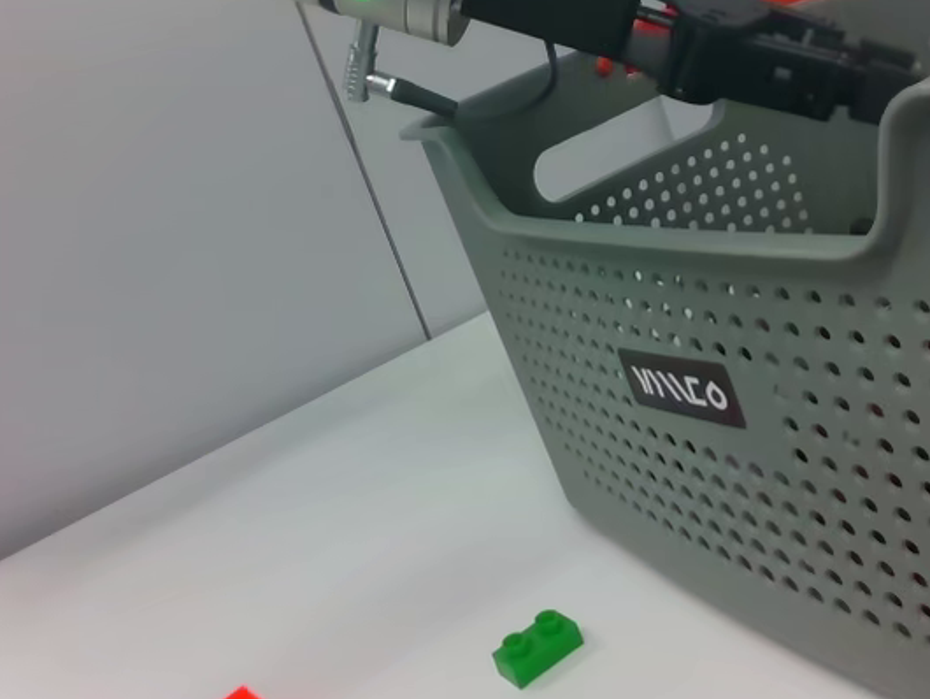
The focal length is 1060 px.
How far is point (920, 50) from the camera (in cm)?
49.7
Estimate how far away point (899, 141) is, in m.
0.218
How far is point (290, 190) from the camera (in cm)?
77.3
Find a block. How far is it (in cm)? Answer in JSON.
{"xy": [534, 650], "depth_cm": 40.4}
